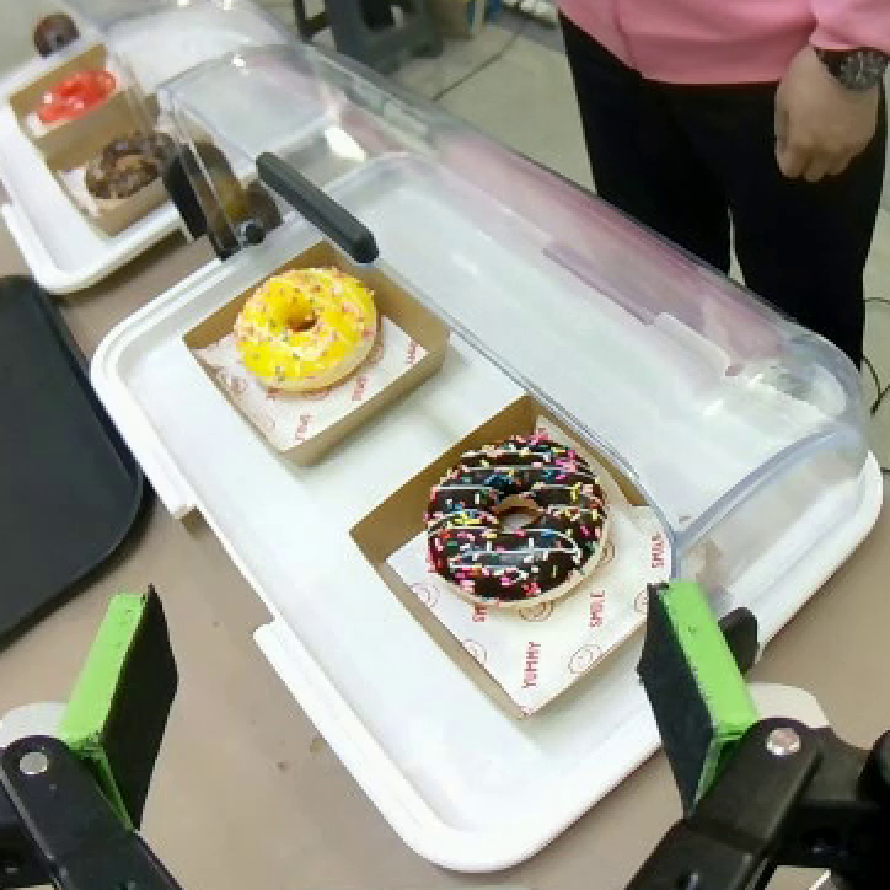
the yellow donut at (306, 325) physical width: 9.5 centimeters
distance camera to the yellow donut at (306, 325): 58.1 centimeters
